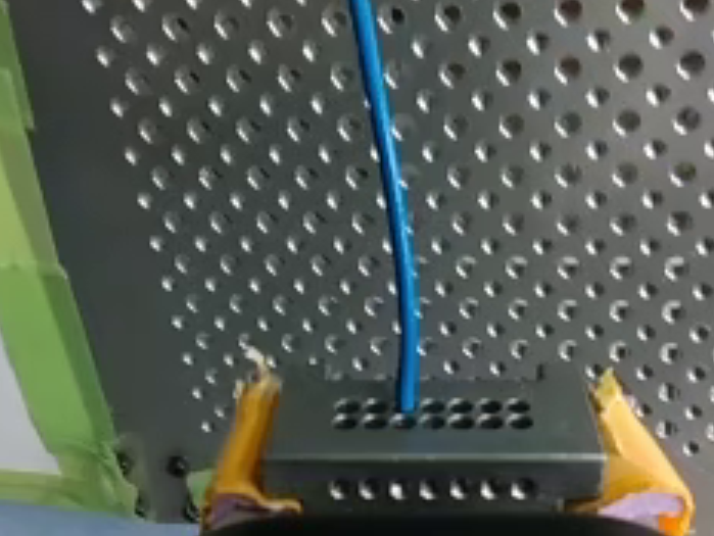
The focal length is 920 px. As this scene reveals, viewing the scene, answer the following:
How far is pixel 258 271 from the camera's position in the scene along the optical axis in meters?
0.390

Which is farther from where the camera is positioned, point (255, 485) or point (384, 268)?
point (384, 268)

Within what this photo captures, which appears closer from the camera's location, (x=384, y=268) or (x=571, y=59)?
(x=571, y=59)

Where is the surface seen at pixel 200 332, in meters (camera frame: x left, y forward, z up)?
(0.069, 0.414, -0.029)

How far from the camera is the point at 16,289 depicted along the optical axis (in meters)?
0.426

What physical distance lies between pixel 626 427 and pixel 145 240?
0.304m

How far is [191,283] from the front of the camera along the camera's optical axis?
0.401 m

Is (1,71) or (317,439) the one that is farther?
(1,71)

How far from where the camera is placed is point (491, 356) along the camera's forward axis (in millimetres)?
385

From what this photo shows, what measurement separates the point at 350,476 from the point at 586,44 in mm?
236

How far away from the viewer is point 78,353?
17.26 inches

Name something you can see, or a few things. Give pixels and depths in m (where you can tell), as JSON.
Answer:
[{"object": "black connector", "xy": [430, 439], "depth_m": 0.113}, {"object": "blue cable", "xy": [387, 154]}]

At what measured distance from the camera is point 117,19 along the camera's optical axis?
13.61 inches

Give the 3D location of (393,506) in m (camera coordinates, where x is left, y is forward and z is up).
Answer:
(-0.005, 0.113, -0.029)

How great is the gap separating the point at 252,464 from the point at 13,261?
33.2 cm

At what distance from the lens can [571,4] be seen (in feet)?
1.009

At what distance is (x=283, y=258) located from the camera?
0.384 meters

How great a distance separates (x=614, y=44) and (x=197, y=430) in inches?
10.39
